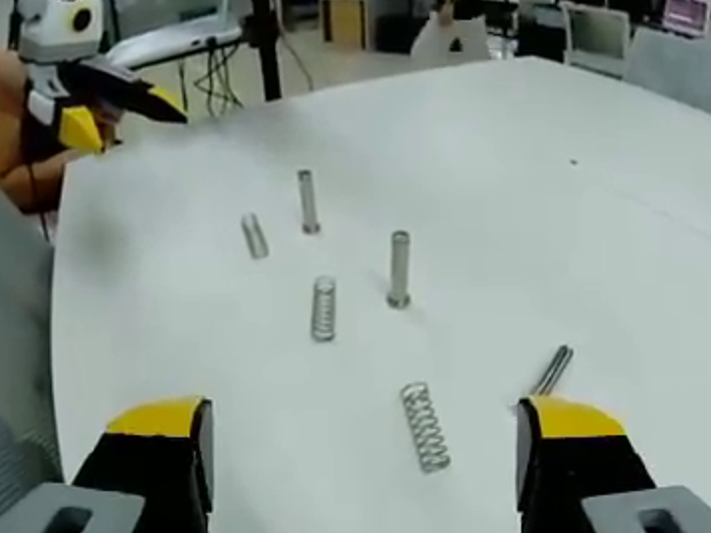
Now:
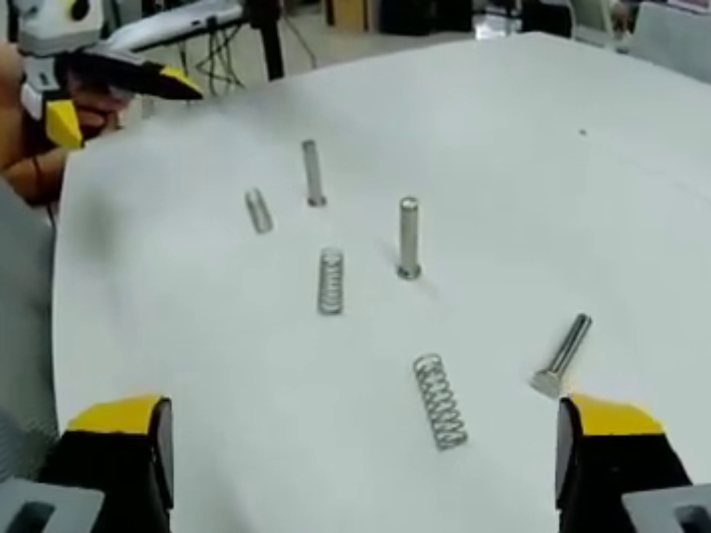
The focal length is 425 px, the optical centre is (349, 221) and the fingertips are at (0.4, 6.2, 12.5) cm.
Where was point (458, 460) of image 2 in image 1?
[442, 483]
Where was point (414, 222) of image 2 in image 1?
[405, 255]
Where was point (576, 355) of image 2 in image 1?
[557, 384]
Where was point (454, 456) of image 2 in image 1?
[438, 479]
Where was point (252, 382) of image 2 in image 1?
[249, 403]
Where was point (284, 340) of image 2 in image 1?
[279, 363]
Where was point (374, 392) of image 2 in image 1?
[363, 417]
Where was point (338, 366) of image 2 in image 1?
[330, 391]
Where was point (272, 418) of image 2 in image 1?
[268, 438]
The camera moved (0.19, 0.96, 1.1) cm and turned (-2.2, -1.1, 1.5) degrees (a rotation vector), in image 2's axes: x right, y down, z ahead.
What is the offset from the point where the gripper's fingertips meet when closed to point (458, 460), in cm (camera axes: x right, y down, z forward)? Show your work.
Same point in image 1: (442, 483)
Lens distortion: too large to triangulate
Depth by eye ≈ 17.3 cm
Right of the camera ≈ 5.1 cm
Down from the camera ≈ 11.3 cm
Offset = (right, down, depth) - fingertips = (5.1, 11.3, 17.3) - (0.4, 6.2, 12.5) = (4.7, 5.1, 4.8) cm
Would closing now pinch that exact spot? no
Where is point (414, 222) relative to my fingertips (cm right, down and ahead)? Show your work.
Same point in image 1: (405, 255)
Lens distortion: small
Without the rotation = (405, 255) rotated by (2.2, 1.1, -1.5) degrees = (414, 237)
Shift in y = 237 - 222 = 15 px
Pixels from centre = 237 - 221 = 16 px
Depth = (focal length * move down - pixels from centre * move ahead) / shift = (425 * 0.96 - 16 * 1.1) / 15 = (408 - 17.6) / 15 = 390.4 / 15 = 26.0 cm
Right of the camera = (x - centre x) * depth / focal length = (414 - 349) * 26.0 / 425 = 4.0 cm
Down from the camera = (y - centre y) * depth / focal length = (222 - 221) * 26.0 / 425 = 0.1 cm
Offset = (right, down, depth) - fingertips = (4.0, 0.1, 26.0) - (0.4, 6.2, 12.5) = (3.6, -6.1, 13.5) cm
Would closing now pinch that exact spot? no
